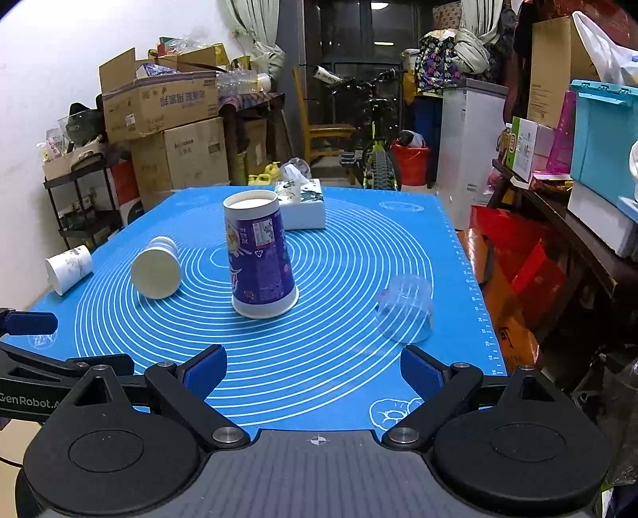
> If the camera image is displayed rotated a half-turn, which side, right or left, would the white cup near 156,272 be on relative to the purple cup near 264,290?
Right
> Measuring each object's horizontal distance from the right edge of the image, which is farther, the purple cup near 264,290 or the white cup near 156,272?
The white cup
